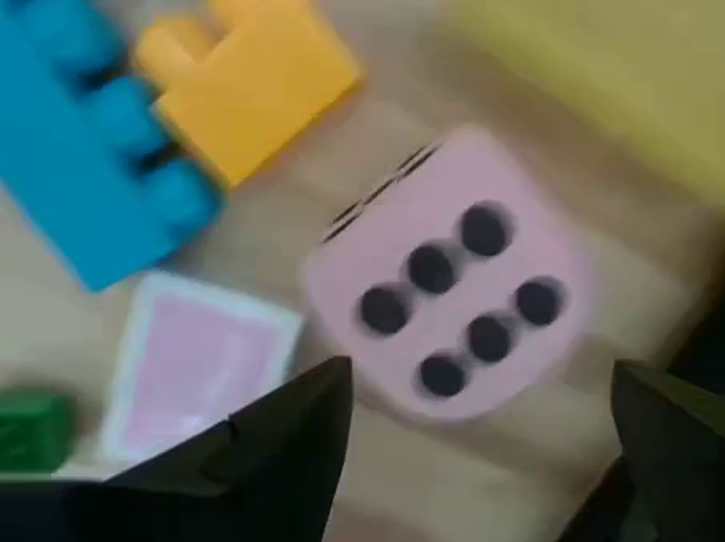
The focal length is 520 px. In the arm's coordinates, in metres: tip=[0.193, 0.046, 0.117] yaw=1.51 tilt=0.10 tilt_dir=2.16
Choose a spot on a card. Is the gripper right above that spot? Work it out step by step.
Card: at (197, 376)
Spot straight below the gripper: (455, 300)
Offset right in the picture ~ -0.103 m
Offset up in the picture ~ -0.051 m
Picture right, in the arm's axes = (cos(yaw), sin(yaw)) = (cos(1.51), sin(1.51)) = (0.061, 0.998)
Picture up, in the arm's axes = (-sin(yaw), cos(yaw)) = (-0.998, 0.061)
Move = offset right * picture right + offset up * picture up = -0.103 * (0.061, 0.998) + (-0.051) * (-0.998, 0.061) = (0.045, -0.106) m
New position = tip + move = (0.193, 0.046) + (0.045, -0.106) = (0.238, -0.060) m
Distance to move = sqrt(0.045**2 + (-0.106)**2) = 0.115 m
Lined up (within 0.02 m)? 0.115 >= 0.02, so no
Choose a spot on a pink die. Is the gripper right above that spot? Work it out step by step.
Pink die: at (444, 296)
Spot straight below the gripper: (455, 300)
Offset right in the picture ~ -0.003 m
Offset up in the picture ~ 0.002 m
Picture right, in the arm's axes = (cos(yaw), sin(yaw)) = (cos(1.51), sin(1.51)) = (0.061, 0.998)
Picture up, in the arm's axes = (-sin(yaw), cos(yaw)) = (-0.998, 0.061)
Move = offset right * picture right + offset up * picture up = -0.003 * (0.061, 0.998) + 0.002 * (-0.998, 0.061) = (-0.002, -0.003) m
New position = tip + move = (0.193, 0.046) + (-0.002, -0.003) = (0.191, 0.043) m
Distance to move = sqrt((-0.002)**2 + (-0.003)**2) = 0.004 m
Lined up (within 0.02 m)? 0.004 < 0.02, so yes
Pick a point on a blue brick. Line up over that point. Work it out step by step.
Blue brick: at (61, 144)
Spot straight below the gripper: (455, 300)
Offset right in the picture ~ -0.132 m
Offset up in the picture ~ 0.045 m
Picture right, in the arm's axes = (cos(yaw), sin(yaw)) = (cos(1.51), sin(1.51)) = (0.061, 0.998)
Picture up, in the arm's axes = (-sin(yaw), cos(yaw)) = (-0.998, 0.061)
Move = offset right * picture right + offset up * picture up = -0.132 * (0.061, 0.998) + 0.045 * (-0.998, 0.061) = (-0.053, -0.129) m
New position = tip + move = (0.193, 0.046) + (-0.053, -0.129) = (0.140, -0.083) m
Distance to move = sqrt((-0.053)**2 + (-0.129)**2) = 0.139 m
Lined up already (within 0.02 m)? 0.139 >= 0.02, so no
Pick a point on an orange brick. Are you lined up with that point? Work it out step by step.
Orange brick: at (252, 72)
Spot straight below the gripper: (455, 300)
Offset right in the picture ~ -0.066 m
Offset up in the picture ~ 0.069 m
Picture right, in the arm's axes = (cos(yaw), sin(yaw)) = (cos(1.51), sin(1.51)) = (0.061, 0.998)
Picture up, in the arm's axes = (-sin(yaw), cos(yaw)) = (-0.998, 0.061)
Move = offset right * picture right + offset up * picture up = -0.066 * (0.061, 0.998) + 0.069 * (-0.998, 0.061) = (-0.073, -0.062) m
New position = tip + move = (0.193, 0.046) + (-0.073, -0.062) = (0.120, -0.016) m
Distance to move = sqrt((-0.073)**2 + (-0.062)**2) = 0.096 m
Lined up (within 0.02 m)? 0.096 >= 0.02, so no
